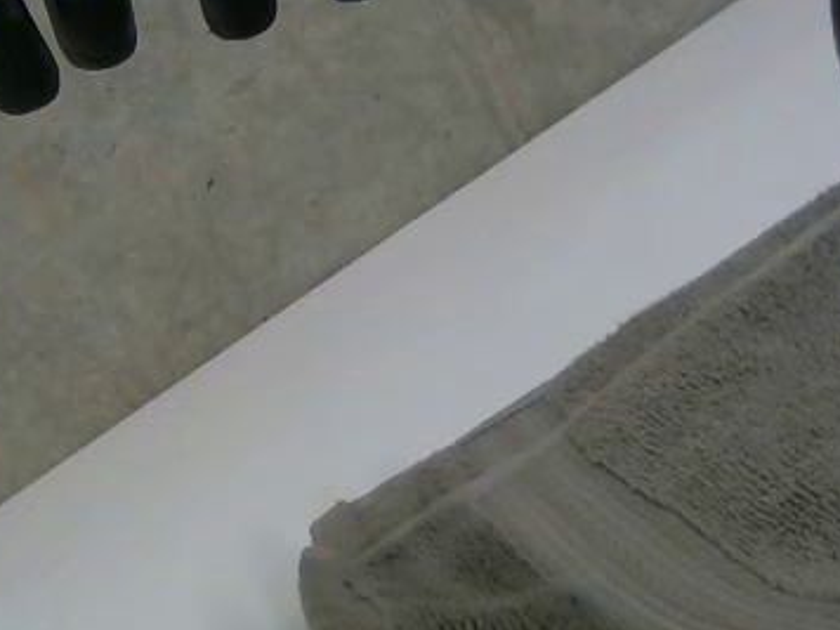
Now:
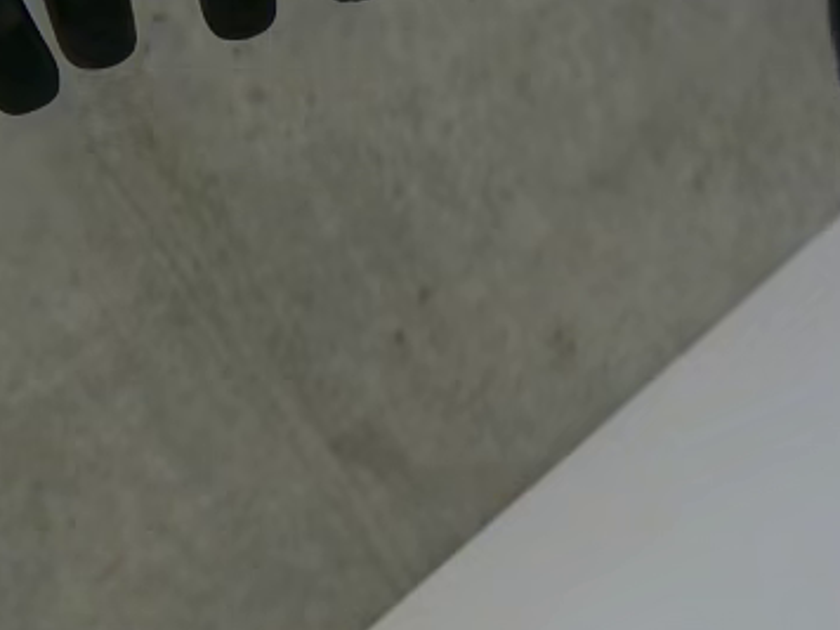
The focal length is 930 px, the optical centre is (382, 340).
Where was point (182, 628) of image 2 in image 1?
[308, 149]
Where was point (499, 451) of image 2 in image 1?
[624, 18]
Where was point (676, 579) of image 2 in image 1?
[813, 94]
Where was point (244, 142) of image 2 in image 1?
out of view
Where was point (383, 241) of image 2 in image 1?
out of view
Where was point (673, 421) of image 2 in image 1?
out of view
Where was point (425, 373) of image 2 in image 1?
out of view
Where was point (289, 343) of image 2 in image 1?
out of view
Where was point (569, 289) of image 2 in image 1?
out of view
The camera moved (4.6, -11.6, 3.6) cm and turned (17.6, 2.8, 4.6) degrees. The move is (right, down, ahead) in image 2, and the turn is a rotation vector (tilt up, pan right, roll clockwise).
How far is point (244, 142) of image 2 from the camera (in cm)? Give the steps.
Match in image 1: out of view, so can't triangulate
Depth by eye ≈ 64.4 cm
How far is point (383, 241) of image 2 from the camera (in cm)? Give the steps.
Match in image 1: out of view, so can't triangulate
Depth by eye ≈ 67.7 cm
